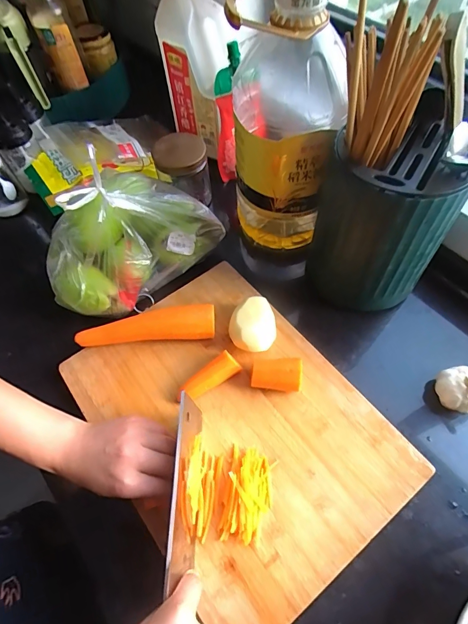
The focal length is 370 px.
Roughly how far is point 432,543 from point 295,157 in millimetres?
446

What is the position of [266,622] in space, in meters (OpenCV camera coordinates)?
(0.030, 0.285, 0.337)

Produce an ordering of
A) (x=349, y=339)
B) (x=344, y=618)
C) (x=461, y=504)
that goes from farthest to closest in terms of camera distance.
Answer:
(x=349, y=339), (x=461, y=504), (x=344, y=618)

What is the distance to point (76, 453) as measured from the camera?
1.162 feet

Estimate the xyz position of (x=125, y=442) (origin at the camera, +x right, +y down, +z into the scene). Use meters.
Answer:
(-0.103, 0.124, 0.351)

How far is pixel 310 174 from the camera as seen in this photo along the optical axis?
1.504 feet

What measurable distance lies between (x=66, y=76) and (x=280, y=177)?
1.543 feet

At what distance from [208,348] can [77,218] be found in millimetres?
226

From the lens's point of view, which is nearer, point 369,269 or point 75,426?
point 75,426

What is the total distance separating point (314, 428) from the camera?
41.9cm

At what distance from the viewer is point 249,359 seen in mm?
462

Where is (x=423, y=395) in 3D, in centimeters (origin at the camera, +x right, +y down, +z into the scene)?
(24.2, 10.6, 46.4)

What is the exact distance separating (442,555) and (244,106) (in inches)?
22.91

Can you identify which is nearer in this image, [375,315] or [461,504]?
[461,504]

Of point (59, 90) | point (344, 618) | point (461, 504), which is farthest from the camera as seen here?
point (59, 90)

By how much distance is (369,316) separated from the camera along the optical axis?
503 millimetres

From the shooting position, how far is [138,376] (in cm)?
45.3

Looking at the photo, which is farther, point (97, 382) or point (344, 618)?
point (97, 382)

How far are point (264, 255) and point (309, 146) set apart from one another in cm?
20.2

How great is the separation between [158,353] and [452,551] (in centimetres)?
38.6

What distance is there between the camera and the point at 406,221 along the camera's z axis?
0.363m

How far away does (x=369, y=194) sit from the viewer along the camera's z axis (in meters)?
0.360

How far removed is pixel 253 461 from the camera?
1.295 feet
